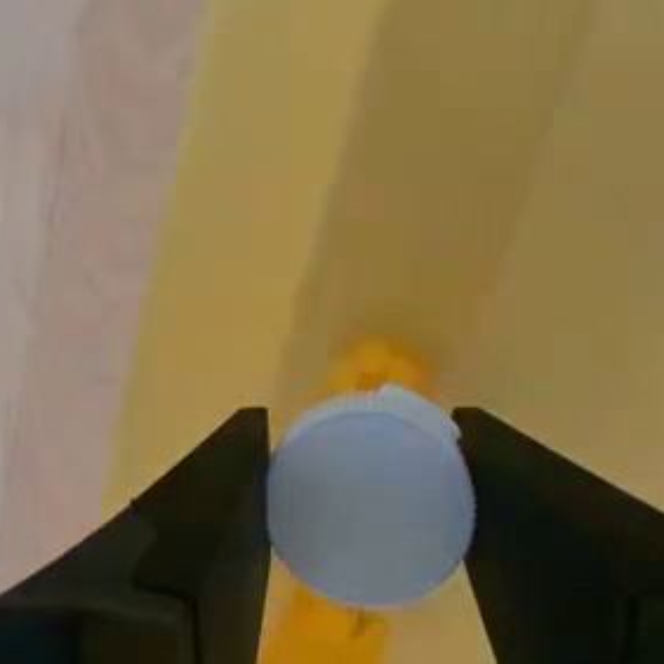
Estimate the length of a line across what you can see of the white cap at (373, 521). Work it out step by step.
True size ≈ 2.6 cm
Endpoints: (347, 397), (391, 607)
Size in the image = √((391 - 347)² + (607 - 397)²) = 215 px
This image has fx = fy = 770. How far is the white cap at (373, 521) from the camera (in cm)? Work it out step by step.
Distance = focal length · true size / size in the image = 770 · 2.6 / 215 = 9.3 cm
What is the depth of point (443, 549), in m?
0.089
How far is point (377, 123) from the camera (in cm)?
14.5
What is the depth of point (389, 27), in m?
0.140
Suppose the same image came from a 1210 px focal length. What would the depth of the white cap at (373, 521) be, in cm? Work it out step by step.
Distance = focal length · true size / size in the image = 1210 · 2.6 / 215 = 14.6 cm
